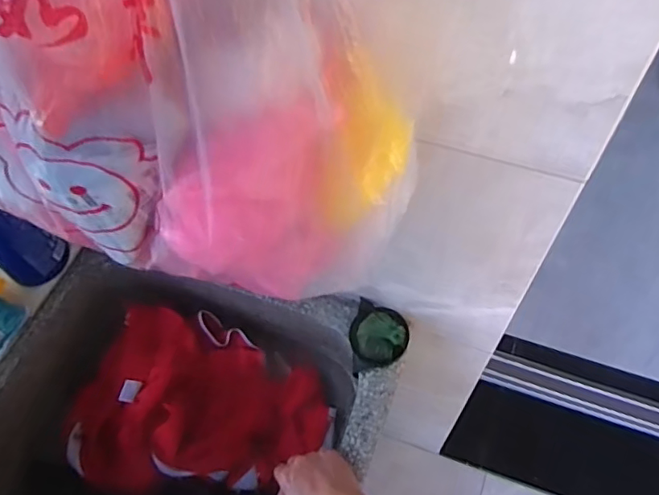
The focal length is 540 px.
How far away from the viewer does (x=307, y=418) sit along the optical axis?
862mm

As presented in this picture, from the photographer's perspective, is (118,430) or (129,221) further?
(118,430)

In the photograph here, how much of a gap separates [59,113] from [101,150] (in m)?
0.032

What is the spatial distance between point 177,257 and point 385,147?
149mm

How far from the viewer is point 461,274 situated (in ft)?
2.027

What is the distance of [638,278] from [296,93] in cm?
164.5

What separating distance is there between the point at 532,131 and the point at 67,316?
736mm

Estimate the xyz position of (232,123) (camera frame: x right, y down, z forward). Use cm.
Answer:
(-4.8, -6.3, 27.8)

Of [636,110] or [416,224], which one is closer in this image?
[416,224]

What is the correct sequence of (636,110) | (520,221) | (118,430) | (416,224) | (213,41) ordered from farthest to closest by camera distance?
(636,110), (118,430), (416,224), (520,221), (213,41)

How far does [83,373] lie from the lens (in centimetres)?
86.8

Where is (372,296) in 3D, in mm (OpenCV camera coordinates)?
(63, 70, 762)

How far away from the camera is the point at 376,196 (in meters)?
0.341

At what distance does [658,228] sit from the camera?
179.7cm

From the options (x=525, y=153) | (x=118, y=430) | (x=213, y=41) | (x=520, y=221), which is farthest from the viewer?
(x=118, y=430)

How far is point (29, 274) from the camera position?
0.798 metres

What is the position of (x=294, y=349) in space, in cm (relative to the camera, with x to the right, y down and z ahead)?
(-5.8, 17.3, 91.8)

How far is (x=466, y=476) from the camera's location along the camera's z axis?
4.587 feet

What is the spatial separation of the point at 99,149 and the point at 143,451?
633mm

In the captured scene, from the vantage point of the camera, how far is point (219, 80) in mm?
262

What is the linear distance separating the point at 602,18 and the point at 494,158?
145 millimetres

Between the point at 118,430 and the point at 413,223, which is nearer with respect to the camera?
the point at 413,223

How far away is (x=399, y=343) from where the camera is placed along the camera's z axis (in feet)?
2.294
